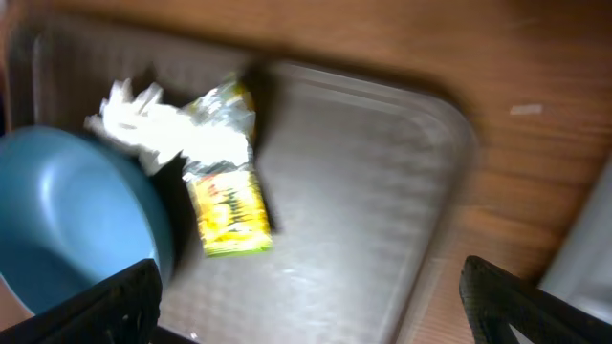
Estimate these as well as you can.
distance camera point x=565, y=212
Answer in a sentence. Its depth is about 20.3 centimeters.
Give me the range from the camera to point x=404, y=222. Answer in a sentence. I'd estimate 23.3 centimeters.
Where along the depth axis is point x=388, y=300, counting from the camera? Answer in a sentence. It's 25.2 centimeters away.
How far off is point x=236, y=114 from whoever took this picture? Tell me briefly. 20.1 centimeters or so.
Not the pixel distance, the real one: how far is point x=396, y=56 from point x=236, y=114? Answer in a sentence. I get 11.4 centimeters.
